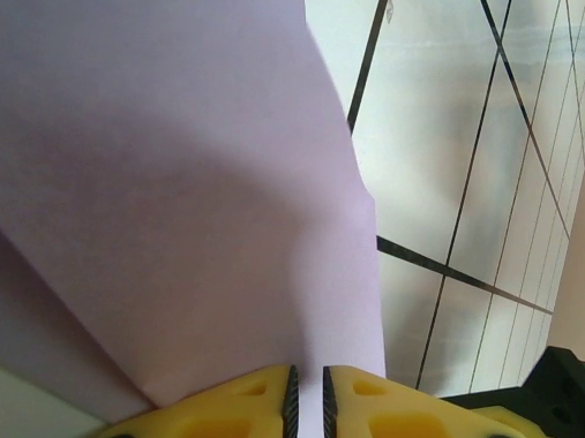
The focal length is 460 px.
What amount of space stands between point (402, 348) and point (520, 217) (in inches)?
7.22

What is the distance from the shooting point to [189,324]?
0.077 meters

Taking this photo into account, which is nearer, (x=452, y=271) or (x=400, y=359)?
(x=400, y=359)

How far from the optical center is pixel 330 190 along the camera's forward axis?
10.5 centimetres

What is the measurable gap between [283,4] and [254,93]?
18 millimetres

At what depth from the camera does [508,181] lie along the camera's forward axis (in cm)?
25.0

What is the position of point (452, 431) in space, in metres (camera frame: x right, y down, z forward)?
(0.023, 0.031, 0.065)

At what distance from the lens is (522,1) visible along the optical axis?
21.0 cm

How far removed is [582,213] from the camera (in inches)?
25.63

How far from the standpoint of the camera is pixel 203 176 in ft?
0.244

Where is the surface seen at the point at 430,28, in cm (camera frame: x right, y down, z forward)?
(4.1, -5.7, 13.5)

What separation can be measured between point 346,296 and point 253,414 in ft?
0.177

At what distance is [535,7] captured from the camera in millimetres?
235

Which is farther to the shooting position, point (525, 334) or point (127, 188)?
point (525, 334)

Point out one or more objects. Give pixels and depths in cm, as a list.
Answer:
- paper (144, 171): 6.6 cm

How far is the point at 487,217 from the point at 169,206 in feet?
0.639

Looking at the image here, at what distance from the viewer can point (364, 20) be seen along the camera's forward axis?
0.345 ft
